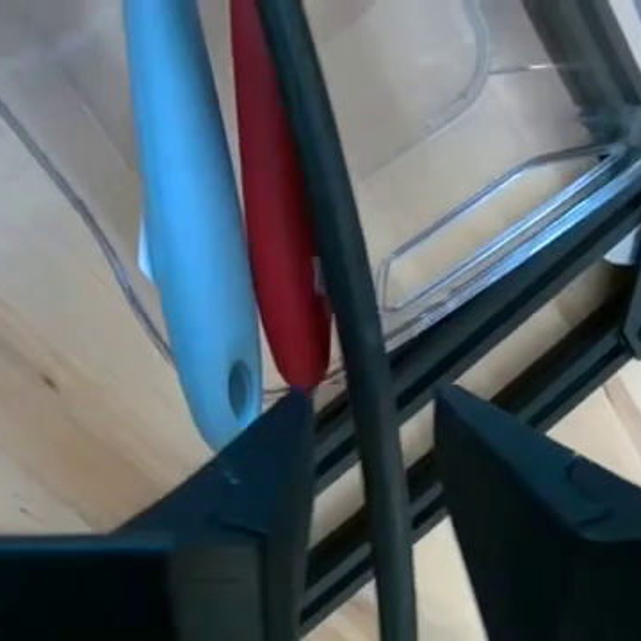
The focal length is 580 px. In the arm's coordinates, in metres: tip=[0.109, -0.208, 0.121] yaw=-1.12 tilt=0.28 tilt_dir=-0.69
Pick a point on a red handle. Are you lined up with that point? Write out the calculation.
Red handle: pixel (276, 232)
Going straight down, the gripper lands at: (386, 413)
Error right in the image ~ -0.017 m
Error up in the image ~ 0.032 m
Image right, in the arm's axes = (cos(yaw), sin(yaw)) = (cos(-1.12), sin(-1.12)) = (0.436, -0.900)
Image up, in the arm's axes = (-sin(yaw), cos(yaw)) = (0.900, 0.436)
Move = error right * image right + error up * image up = -0.017 * (0.436, -0.900) + 0.032 * (0.900, 0.436) = (0.021, 0.029) m
Goal = tip + move = (0.109, -0.208) + (0.021, 0.029) = (0.130, -0.179) m
Distance to move = sqrt(0.021**2 + 0.029**2) = 0.036 m
Lined up (within 0.02 m)? 0.036 >= 0.02, so no
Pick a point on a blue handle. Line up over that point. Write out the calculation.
Blue handle: pixel (187, 232)
Going straight down, the gripper lands at: (386, 413)
Error right in the image ~ -0.034 m
Error up in the image ~ 0.033 m
Image right, in the arm's axes = (cos(yaw), sin(yaw)) = (cos(-1.12), sin(-1.12)) = (0.436, -0.900)
Image up, in the arm's axes = (-sin(yaw), cos(yaw)) = (0.900, 0.436)
Move = error right * image right + error up * image up = -0.034 * (0.436, -0.900) + 0.033 * (0.900, 0.436) = (0.015, 0.045) m
Goal = tip + move = (0.109, -0.208) + (0.015, 0.045) = (0.124, -0.163) m
Distance to move = sqrt(0.015**2 + 0.045**2) = 0.047 m
Lined up before moving (within 0.02 m)? 0.047 >= 0.02, so no
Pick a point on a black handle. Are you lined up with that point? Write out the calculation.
Black handle: pixel (369, 357)
Going straight down, the gripper lands at: (386, 413)
Error right in the image ~ -0.006 m
Error up in the image ~ 0.014 m
Image right, in the arm's axes = (cos(yaw), sin(yaw)) = (cos(-1.12), sin(-1.12)) = (0.436, -0.900)
Image up, in the arm's axes = (-sin(yaw), cos(yaw)) = (0.900, 0.436)
Move = error right * image right + error up * image up = -0.006 * (0.436, -0.900) + 0.014 * (0.900, 0.436) = (0.010, 0.012) m
Goal = tip + move = (0.109, -0.208) + (0.010, 0.012) = (0.119, -0.196) m
Distance to move = sqrt(0.010**2 + 0.012**2) = 0.016 m
Lined up (within 0.02 m)? 0.016 < 0.02, so yes
